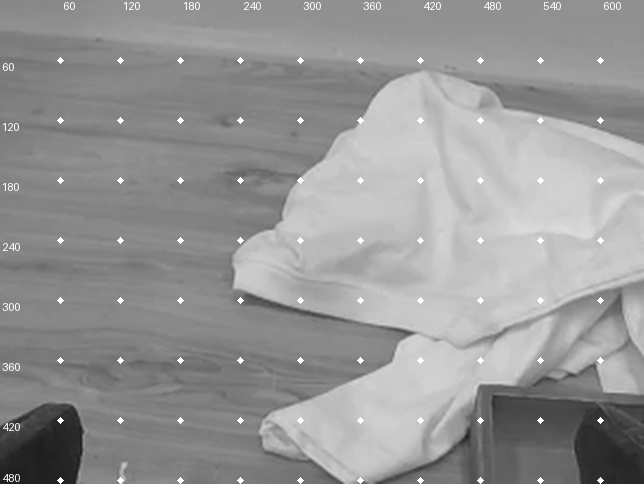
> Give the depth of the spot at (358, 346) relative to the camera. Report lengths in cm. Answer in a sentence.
The z-distance from the camera to the spot at (358, 346) is 51.0 centimetres.
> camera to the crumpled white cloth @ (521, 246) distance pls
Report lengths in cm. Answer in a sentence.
The depth of the crumpled white cloth @ (521, 246) is 50.6 centimetres.
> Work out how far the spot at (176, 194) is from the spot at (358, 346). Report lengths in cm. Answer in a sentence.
A straight line from the spot at (176, 194) to the spot at (358, 346) would be 19.0 centimetres long.
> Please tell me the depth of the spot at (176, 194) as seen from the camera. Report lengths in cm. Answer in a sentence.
The picture puts the spot at (176, 194) at a depth of 61.5 centimetres.
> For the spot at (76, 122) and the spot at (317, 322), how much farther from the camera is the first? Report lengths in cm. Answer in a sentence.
Taking the spot at (317, 322) as the reference, the spot at (76, 122) is farther away by 15.1 centimetres.
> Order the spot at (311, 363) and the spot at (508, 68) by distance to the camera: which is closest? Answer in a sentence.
Looking at the spot at (311, 363) and the spot at (508, 68), the camera sits closer to the spot at (311, 363).
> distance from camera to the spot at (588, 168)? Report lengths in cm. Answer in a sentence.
The spot at (588, 168) has a depth from the camera of 52.5 centimetres.
